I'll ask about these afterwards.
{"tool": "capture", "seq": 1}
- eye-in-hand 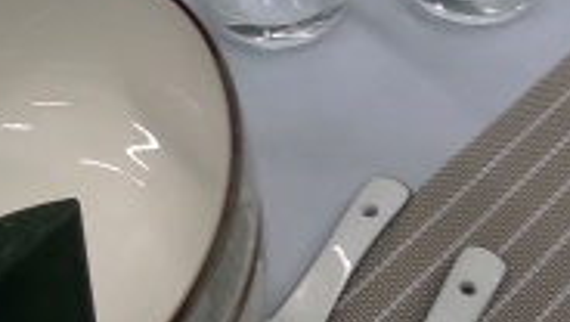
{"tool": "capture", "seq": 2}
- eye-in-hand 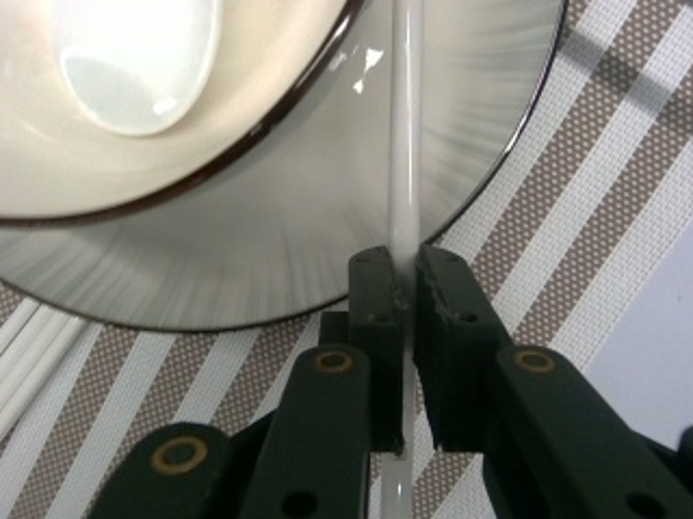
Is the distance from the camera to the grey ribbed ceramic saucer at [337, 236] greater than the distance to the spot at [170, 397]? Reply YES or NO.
NO.
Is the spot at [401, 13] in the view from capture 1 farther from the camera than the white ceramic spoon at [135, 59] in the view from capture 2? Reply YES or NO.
YES.
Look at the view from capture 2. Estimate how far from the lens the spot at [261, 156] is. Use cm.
13.4 cm.
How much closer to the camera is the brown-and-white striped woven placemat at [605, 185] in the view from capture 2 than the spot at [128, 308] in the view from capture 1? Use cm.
6.3 cm.
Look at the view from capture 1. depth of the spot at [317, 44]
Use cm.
28.9 cm.
